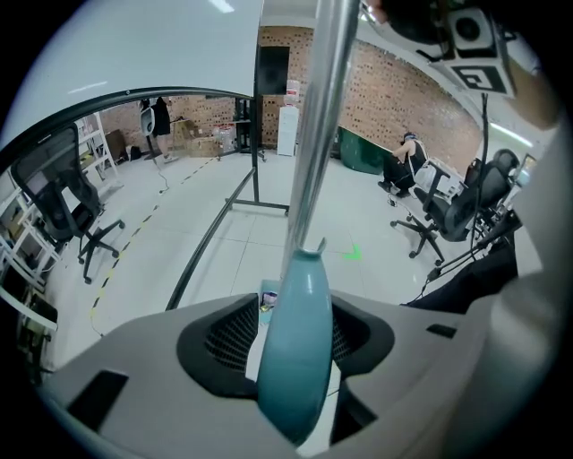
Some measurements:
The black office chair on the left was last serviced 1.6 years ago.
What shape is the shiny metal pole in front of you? Long, straight and cylindrical
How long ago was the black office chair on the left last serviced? It was last serviced 1.6 years ago.
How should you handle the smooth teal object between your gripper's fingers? Grip it firmly but gently
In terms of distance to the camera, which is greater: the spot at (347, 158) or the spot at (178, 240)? spot at (347, 158)
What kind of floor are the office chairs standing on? A pale tiled floor
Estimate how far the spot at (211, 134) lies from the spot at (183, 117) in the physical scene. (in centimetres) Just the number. 80
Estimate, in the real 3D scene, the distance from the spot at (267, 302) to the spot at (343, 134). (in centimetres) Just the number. 253
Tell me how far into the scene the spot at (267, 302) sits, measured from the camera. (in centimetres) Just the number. 60
